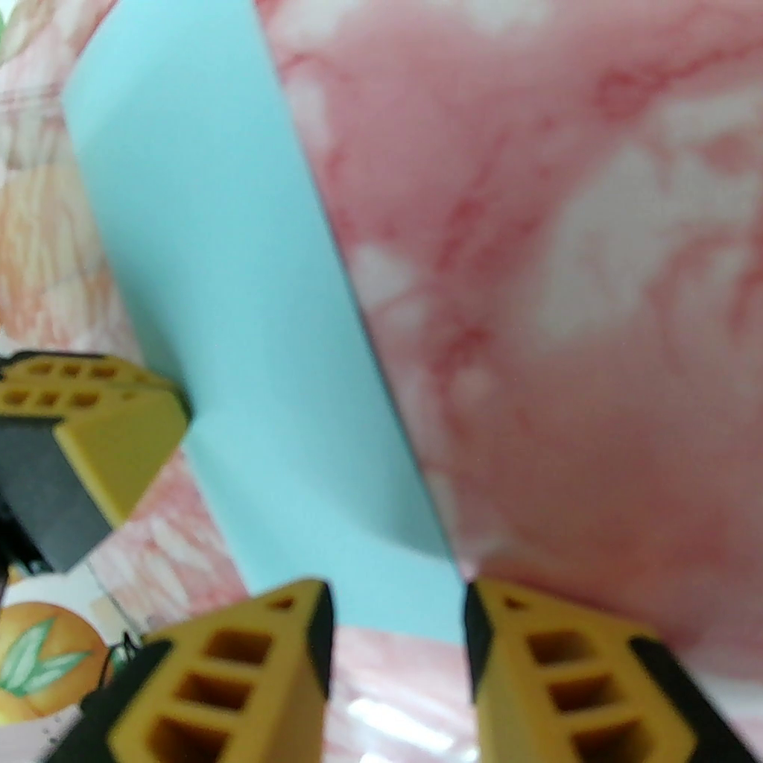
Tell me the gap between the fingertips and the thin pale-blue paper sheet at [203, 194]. 102 mm
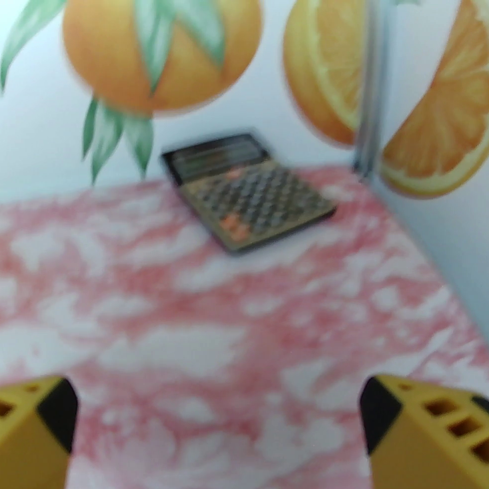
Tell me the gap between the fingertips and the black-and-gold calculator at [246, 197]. 291 mm
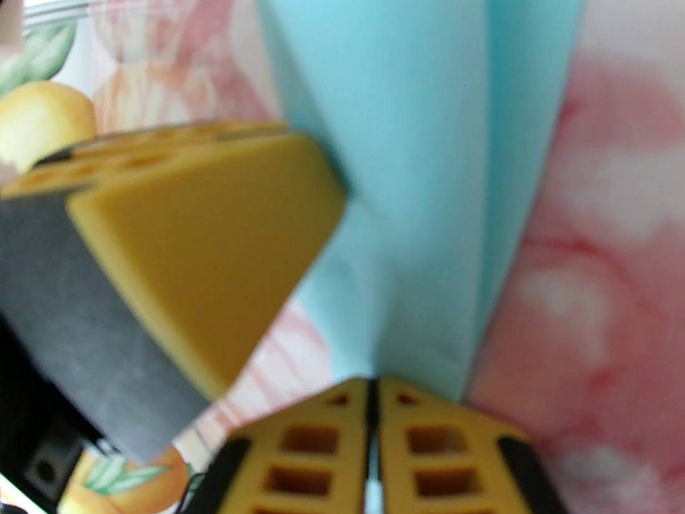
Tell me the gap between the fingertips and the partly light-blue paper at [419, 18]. 82 mm
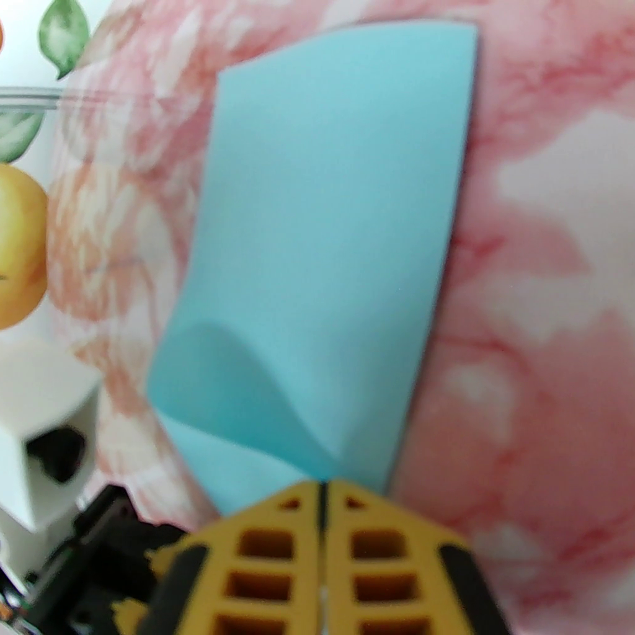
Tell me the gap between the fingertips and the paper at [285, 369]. 38 mm
